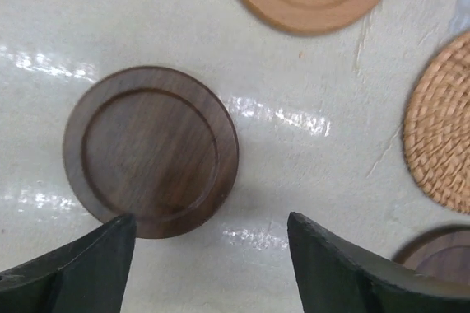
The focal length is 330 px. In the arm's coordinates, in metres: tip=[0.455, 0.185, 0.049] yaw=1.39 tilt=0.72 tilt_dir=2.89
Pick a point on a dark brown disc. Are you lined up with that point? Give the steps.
Dark brown disc: at (151, 149)
Where the gripper would land if lowered straight down: (207, 207)
Gap right in the image ≈ -0.029 m
Gap up in the image ≈ 0.030 m
Image right, in the arm's axes = (cos(yaw), sin(yaw)) = (cos(1.39), sin(1.39)) = (0.180, 0.984)
Image up, in the arm's axes = (-sin(yaw), cos(yaw)) = (-0.984, 0.180)
Move = gap right × image right + gap up × image up = -0.029 × (0.180, 0.984) + 0.030 × (-0.984, 0.180) = (-0.035, -0.023) m
New position = tip + move = (0.455, 0.185) + (-0.035, -0.023) = (0.420, 0.162) m
Length of the move = √((-0.035)² + (-0.023)²) = 0.042 m
Lined up (within 0.02 m)? 0.042 ≥ 0.02, so no
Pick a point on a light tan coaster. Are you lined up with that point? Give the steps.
Light tan coaster: at (435, 135)
Where the gripper would land if lowered straight down: (207, 207)
Gap right in the image ≈ 0.126 m
Gap up in the image ≈ 0.038 m
Image right, in the arm's axes = (cos(yaw), sin(yaw)) = (cos(1.39), sin(1.39)) = (0.180, 0.984)
Image up, in the arm's axes = (-sin(yaw), cos(yaw)) = (-0.984, 0.180)
Move = gap right × image right + gap up × image up = 0.126 × (0.180, 0.984) + 0.038 × (-0.984, 0.180) = (-0.015, 0.131) m
New position = tip + move = (0.455, 0.185) + (-0.015, 0.131) = (0.440, 0.316) m
Length of the move = √((-0.015)² + 0.131²) = 0.132 m
Lined up (within 0.02 m)? 0.132 ≥ 0.02, so no
